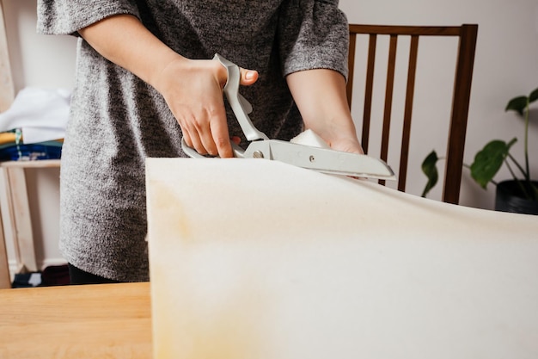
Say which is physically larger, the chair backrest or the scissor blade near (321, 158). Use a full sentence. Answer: The larger object between the scissor blade near (321, 158) and the chair backrest turns out to be the chair backrest.
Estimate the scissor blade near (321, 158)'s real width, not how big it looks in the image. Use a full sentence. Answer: Measured across, the scissor blade near (321, 158) comes to 1.1 in.
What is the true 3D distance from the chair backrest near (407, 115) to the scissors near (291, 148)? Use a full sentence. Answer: The vector from the chair backrest near (407, 115) to the scissors near (291, 148) has a length of 32.3 in.
